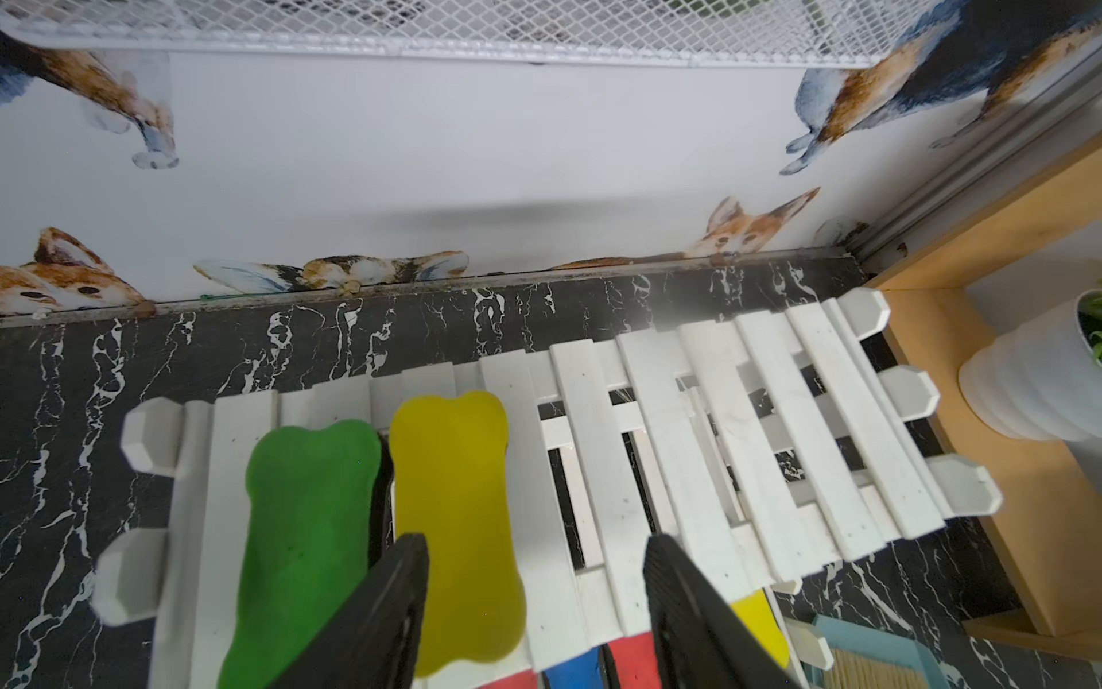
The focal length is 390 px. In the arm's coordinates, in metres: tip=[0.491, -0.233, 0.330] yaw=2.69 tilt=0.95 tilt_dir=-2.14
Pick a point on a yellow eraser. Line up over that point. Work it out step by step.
Yellow eraser: at (457, 524)
Spot straight below the gripper: (520, 552)
Offset right in the picture ~ -0.021 m
Offset up in the picture ~ 0.007 m
Picture right, in the arm's axes = (cos(yaw), sin(yaw)) = (cos(2.69), sin(2.69)) = (-0.900, 0.436)
Picture up, in the arm's axes = (-sin(yaw), cos(yaw)) = (-0.436, -0.900)
Move = offset right * picture right + offset up * picture up = -0.021 * (-0.900, 0.436) + 0.007 * (-0.436, -0.900) = (0.016, -0.015) m
Goal = tip + move = (0.491, -0.233) + (0.016, -0.015) = (0.507, -0.248) m
Distance to move = sqrt(0.016**2 + (-0.015)**2) = 0.022 m
Lined up to begin with (within 0.02 m)? 0.022 >= 0.02, so no
